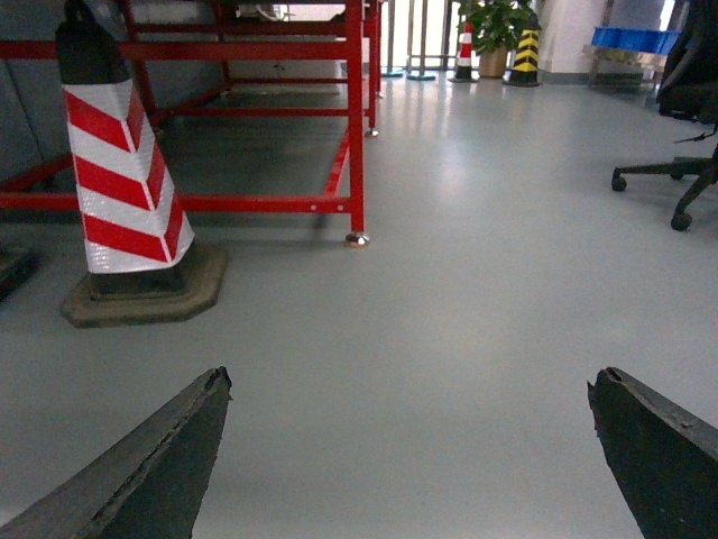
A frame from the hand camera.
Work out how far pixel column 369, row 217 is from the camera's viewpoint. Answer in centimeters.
around 165.6cm

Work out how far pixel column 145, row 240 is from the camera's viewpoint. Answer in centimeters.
around 107.0cm

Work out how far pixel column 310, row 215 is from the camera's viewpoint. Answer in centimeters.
around 167.4cm

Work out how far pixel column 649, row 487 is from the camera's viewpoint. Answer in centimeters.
around 8.1cm

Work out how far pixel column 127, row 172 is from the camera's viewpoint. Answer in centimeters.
around 100.4cm

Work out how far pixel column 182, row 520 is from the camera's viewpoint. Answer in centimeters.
around 8.3cm

